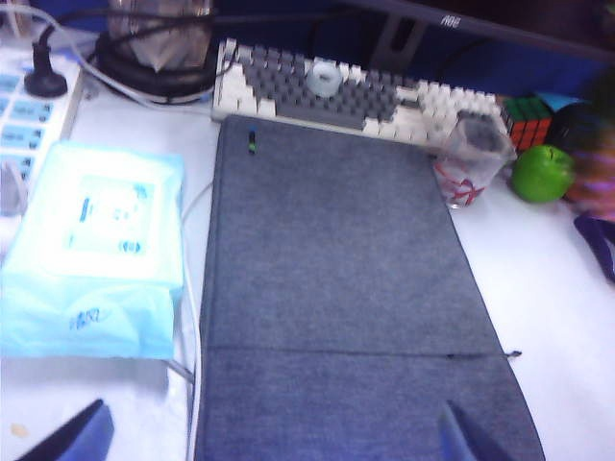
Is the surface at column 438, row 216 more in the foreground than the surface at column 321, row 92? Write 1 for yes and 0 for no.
1
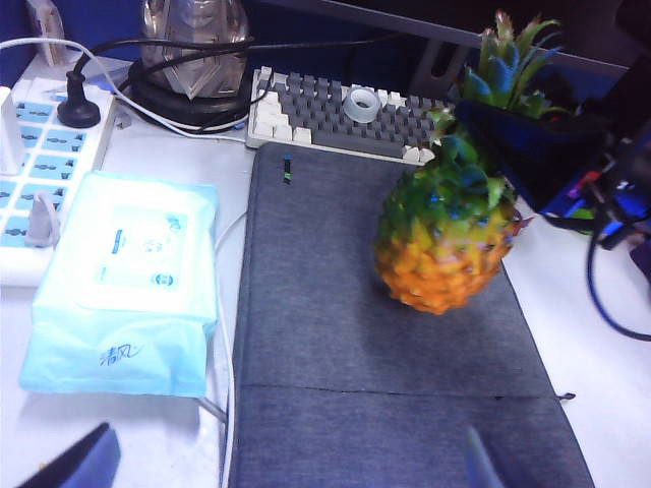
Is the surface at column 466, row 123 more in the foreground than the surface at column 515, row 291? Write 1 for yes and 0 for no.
1
